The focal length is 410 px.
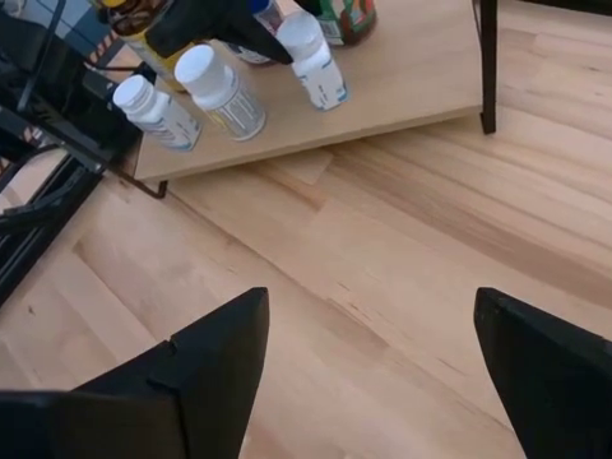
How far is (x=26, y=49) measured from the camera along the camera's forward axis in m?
0.473

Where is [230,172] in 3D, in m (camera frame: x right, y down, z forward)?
(-0.090, -0.069, 0.512)

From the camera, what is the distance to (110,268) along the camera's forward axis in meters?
0.532

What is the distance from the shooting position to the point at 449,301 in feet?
1.139

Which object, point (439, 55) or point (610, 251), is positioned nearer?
point (610, 251)

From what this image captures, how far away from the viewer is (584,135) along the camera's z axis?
1.156ft

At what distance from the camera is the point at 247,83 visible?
49.1cm

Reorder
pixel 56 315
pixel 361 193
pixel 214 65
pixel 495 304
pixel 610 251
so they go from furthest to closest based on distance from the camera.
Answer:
pixel 56 315 → pixel 361 193 → pixel 214 65 → pixel 610 251 → pixel 495 304

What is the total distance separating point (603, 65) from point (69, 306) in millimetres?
648

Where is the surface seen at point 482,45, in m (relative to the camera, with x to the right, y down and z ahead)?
(0.131, -0.136, 0.297)

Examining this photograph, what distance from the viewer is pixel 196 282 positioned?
467mm

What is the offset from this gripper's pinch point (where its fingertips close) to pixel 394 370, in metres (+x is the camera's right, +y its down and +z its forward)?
(0.056, 0.100, 0.236)

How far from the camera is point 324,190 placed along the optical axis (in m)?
0.445

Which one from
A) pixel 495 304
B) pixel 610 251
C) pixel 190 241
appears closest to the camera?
pixel 495 304

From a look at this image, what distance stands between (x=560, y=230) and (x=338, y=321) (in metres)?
0.208

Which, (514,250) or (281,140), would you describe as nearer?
(514,250)

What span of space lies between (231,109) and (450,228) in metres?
0.241

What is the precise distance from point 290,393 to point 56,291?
362mm

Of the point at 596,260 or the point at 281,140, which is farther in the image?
the point at 281,140

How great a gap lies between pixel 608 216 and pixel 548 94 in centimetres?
13.4

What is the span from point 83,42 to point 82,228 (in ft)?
1.038

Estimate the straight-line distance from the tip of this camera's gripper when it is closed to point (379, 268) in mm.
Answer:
282

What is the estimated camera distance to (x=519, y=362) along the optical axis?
0.083 metres

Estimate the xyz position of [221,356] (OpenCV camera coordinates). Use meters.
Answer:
(-0.015, 0.022, 0.073)

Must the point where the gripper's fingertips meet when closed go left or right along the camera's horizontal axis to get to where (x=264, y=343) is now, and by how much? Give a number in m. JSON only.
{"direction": "left", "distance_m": 0.029}

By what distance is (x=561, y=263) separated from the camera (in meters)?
0.321

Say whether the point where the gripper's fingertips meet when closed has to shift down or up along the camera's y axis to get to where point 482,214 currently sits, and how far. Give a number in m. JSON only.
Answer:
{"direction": "up", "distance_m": 0.032}
